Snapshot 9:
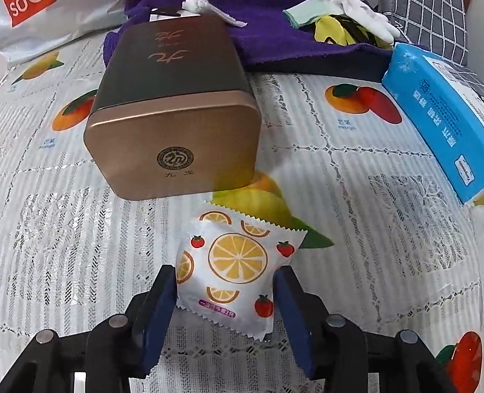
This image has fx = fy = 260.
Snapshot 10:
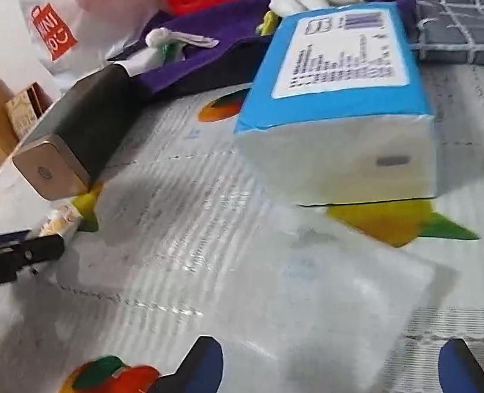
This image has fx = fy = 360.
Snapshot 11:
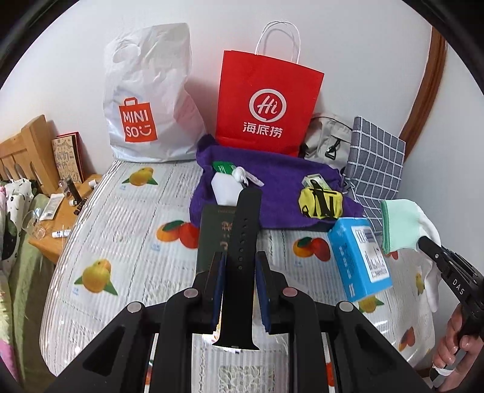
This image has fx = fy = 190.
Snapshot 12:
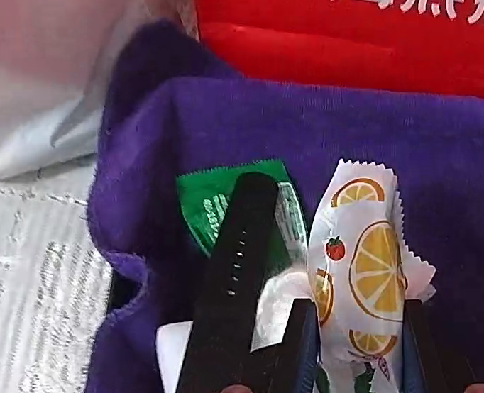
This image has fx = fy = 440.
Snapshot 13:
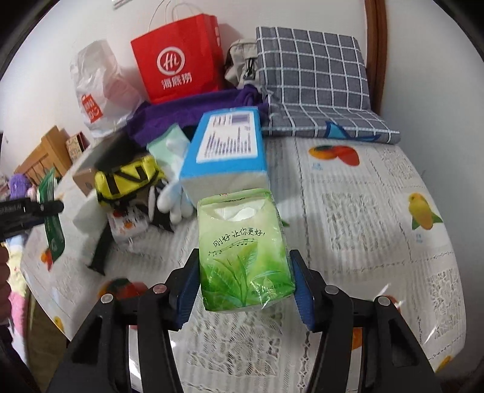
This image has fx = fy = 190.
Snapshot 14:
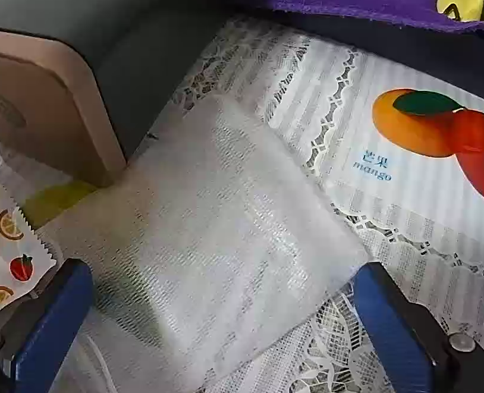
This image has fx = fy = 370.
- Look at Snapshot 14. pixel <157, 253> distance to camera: 4.8 inches
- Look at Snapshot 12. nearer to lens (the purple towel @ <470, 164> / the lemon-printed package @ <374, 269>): the lemon-printed package
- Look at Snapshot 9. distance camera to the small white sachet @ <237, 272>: 4.4 inches
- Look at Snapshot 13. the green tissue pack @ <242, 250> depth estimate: 4.1 inches
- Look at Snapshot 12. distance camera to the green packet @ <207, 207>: 7.9 inches
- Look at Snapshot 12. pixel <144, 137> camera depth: 7.8 inches
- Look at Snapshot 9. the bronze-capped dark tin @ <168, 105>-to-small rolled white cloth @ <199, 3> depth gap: 4.5 inches
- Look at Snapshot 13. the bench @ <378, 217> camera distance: 7.1 inches
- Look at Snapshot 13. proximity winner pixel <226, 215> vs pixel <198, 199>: pixel <226, 215>
